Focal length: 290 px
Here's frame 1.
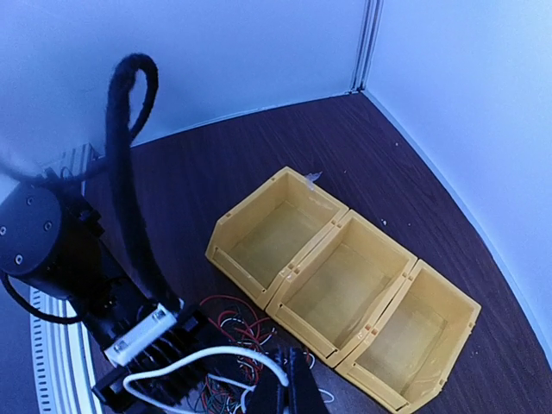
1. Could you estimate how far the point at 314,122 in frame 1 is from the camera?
approx. 25 inches
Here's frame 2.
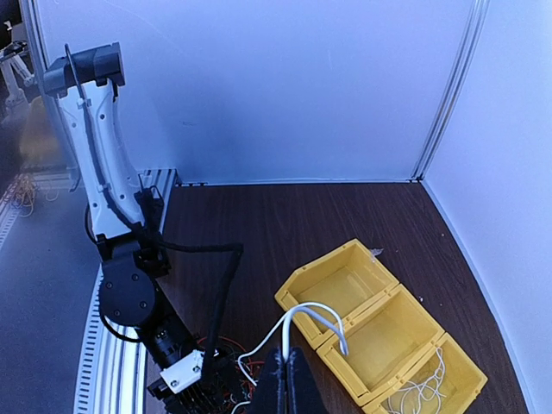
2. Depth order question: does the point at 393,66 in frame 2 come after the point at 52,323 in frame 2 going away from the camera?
yes
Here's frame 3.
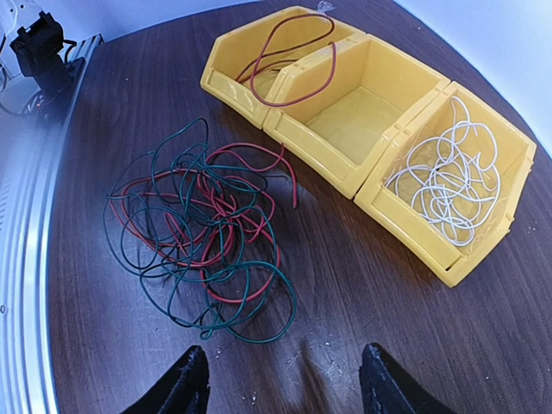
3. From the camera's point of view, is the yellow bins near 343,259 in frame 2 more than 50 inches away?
no
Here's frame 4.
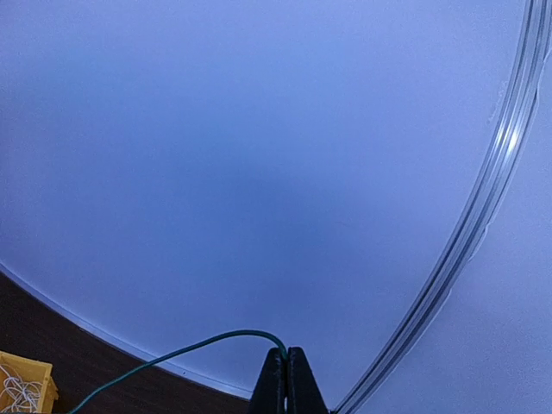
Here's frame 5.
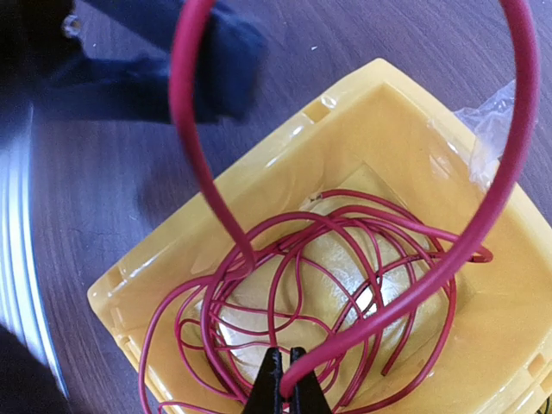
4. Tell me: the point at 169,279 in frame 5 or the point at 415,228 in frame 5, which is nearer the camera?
the point at 169,279 in frame 5
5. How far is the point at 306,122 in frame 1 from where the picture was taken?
approx. 25 inches
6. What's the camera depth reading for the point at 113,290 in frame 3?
approx. 10 inches
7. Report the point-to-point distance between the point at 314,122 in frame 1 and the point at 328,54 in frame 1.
approx. 8 inches
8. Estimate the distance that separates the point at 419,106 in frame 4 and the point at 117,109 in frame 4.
approx. 17 inches
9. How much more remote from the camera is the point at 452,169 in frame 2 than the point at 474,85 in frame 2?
approx. 5 inches
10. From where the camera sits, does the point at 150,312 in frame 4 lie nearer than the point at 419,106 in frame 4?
no
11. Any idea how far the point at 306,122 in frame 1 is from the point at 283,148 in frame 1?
approx. 4 inches
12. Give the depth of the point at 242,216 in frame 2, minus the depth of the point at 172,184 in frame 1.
5 inches
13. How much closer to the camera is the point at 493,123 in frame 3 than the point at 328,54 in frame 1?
16 inches
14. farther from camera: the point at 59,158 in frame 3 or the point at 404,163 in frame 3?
the point at 59,158 in frame 3
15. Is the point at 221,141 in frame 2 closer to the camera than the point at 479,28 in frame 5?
no
